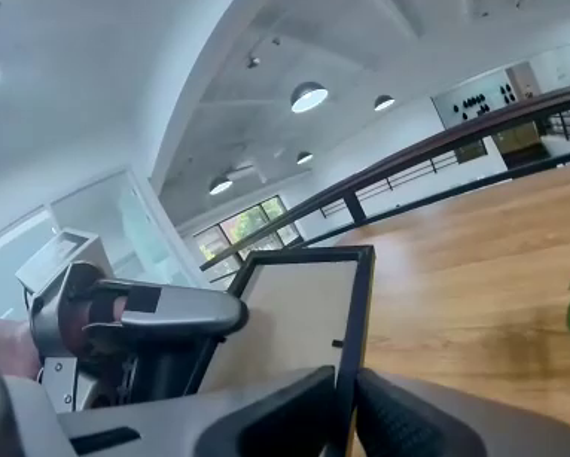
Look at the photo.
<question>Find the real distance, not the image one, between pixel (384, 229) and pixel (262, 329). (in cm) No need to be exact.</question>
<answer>70 centimetres</answer>
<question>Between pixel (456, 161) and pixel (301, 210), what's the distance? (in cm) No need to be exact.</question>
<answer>519 centimetres</answer>
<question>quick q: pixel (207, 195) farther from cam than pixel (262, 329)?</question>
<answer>yes</answer>
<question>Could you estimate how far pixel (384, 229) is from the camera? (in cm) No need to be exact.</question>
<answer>74 centimetres</answer>
